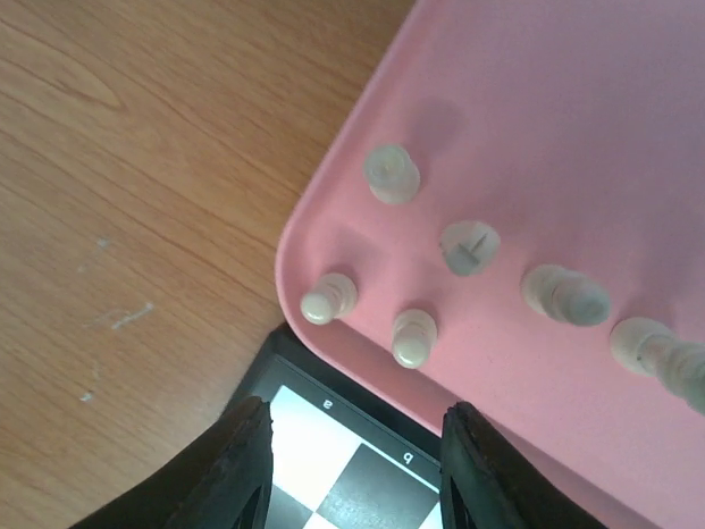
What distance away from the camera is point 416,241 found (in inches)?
6.08

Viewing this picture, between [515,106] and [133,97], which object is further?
[133,97]

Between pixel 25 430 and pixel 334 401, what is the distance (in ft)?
0.473

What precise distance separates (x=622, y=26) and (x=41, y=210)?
22.4 cm

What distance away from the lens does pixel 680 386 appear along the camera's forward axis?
0.107m

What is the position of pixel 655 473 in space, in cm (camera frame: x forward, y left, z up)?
(14.6, -10.1, -7.0)

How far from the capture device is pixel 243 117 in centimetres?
16.5

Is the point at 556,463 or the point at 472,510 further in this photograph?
the point at 556,463

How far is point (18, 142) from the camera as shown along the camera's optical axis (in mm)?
182

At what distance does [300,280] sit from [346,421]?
51mm

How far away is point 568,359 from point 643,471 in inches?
1.77

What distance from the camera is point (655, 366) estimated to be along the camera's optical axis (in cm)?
12.2

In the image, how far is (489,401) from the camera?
6.05 inches

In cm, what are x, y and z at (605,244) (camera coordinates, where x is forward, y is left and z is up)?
(14.4, -8.3, 0.6)

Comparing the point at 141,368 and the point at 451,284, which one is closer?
the point at 451,284

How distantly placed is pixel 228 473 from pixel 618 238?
13.6 cm

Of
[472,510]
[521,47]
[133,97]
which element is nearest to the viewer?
[472,510]

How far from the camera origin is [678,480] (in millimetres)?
144

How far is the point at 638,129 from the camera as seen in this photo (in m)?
0.140

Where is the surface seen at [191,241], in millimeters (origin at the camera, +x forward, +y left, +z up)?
(172, 62, 9)

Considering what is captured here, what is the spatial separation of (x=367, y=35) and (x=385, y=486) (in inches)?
6.10

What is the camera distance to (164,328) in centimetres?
17.6

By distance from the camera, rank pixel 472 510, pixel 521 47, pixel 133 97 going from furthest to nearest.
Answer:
1. pixel 133 97
2. pixel 521 47
3. pixel 472 510
